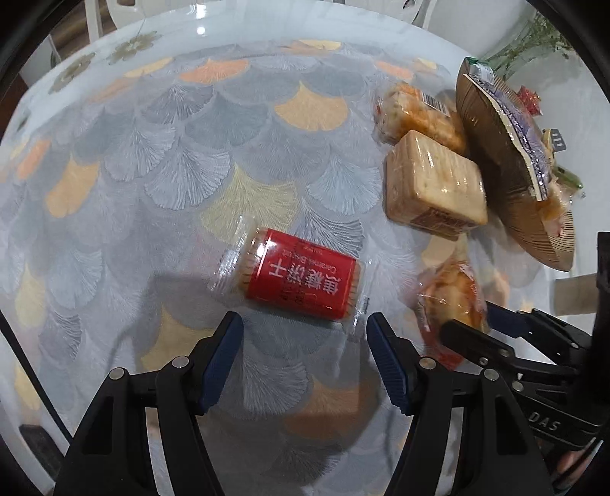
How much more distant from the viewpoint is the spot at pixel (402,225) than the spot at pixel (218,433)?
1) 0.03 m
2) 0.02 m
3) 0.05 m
3)

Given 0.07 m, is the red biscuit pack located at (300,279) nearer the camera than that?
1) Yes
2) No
2)

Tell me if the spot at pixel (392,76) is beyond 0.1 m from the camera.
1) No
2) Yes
2)

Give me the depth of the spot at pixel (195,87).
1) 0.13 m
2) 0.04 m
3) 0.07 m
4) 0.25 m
1)

